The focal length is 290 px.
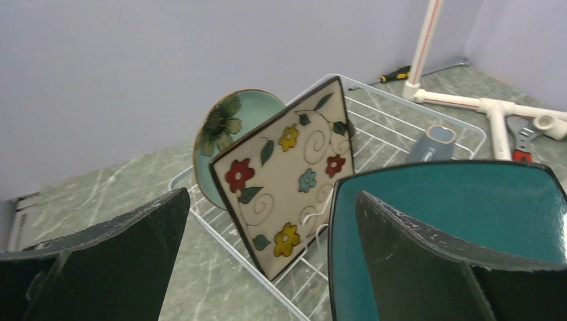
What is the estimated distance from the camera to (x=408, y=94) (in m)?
0.697

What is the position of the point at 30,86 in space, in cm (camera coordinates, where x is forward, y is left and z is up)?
(46.7, 41.3, 12.4)

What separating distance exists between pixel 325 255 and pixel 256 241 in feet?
0.471

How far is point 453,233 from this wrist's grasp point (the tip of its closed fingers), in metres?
0.160

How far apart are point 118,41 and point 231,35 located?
0.639ft

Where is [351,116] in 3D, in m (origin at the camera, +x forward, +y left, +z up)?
(0.683, -0.162, 0.108)

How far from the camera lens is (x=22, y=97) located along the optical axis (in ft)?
1.552

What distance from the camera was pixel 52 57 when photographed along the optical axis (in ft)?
1.490

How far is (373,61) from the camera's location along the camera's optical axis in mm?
738

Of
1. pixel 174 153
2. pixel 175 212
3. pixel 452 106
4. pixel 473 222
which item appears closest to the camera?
pixel 175 212

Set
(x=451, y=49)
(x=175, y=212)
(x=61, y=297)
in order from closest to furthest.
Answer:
1. (x=61, y=297)
2. (x=175, y=212)
3. (x=451, y=49)

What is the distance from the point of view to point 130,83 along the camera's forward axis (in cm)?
52.8

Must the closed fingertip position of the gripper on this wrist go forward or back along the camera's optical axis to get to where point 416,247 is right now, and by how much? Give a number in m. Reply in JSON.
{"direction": "back", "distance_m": 0.068}

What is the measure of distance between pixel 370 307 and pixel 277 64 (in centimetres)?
53.5

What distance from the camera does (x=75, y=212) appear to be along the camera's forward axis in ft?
1.730

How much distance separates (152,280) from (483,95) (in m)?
0.847

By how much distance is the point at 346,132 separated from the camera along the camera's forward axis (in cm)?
41.6

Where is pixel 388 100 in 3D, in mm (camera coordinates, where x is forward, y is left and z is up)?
(721, -266, 154)

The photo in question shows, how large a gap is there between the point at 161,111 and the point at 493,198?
0.566 metres

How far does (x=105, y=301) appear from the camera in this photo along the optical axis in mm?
80

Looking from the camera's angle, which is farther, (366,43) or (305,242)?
(366,43)

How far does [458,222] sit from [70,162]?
0.668m

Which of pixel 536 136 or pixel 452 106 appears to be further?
pixel 452 106

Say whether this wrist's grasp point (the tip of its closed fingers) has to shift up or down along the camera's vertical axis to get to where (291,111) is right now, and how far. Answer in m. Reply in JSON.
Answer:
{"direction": "up", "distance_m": 0.076}

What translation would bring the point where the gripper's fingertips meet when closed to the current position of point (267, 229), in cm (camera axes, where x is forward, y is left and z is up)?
(21.8, 1.3, -6.8)

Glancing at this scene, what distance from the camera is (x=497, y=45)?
29.73 inches

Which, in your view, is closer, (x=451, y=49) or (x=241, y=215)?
(x=241, y=215)
